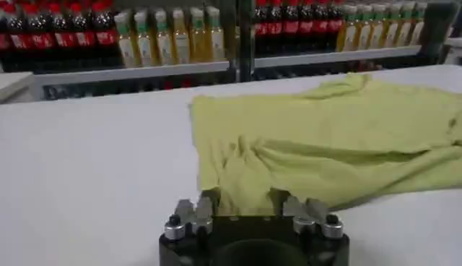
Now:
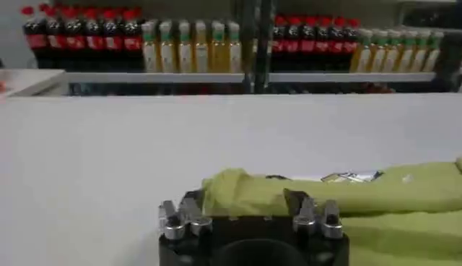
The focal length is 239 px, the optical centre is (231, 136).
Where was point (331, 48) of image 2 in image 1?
[316, 27]
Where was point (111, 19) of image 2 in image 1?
[79, 13]
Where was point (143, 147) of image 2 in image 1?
[122, 152]
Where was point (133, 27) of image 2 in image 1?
[105, 19]
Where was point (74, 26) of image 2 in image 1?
[39, 23]
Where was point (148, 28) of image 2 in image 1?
[121, 19]
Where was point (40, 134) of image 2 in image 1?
[1, 149]
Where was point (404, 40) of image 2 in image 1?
[389, 14]
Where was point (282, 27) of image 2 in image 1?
[264, 8]
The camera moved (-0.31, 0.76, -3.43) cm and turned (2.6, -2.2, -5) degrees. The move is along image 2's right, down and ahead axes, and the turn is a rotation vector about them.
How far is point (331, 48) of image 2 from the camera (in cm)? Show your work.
Same point in image 1: (316, 27)
Lens distortion: small
Without the rotation = (316, 27) rotated by (-2.6, 2.2, 5) degrees = (334, 46)
Shift in x = 334 - 331 = 3 px, too small to triangulate
Depth by eye ~ 108.7 cm
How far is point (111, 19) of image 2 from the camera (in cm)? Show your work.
Same point in image 1: (79, 13)
Lens distortion: small
Without the rotation = (79, 13) rotated by (-2.6, 2.2, 5) degrees = (105, 17)
Shift in x = 105 - 111 = -6 px, too small to triangulate
Depth by eye ~ 93.2 cm
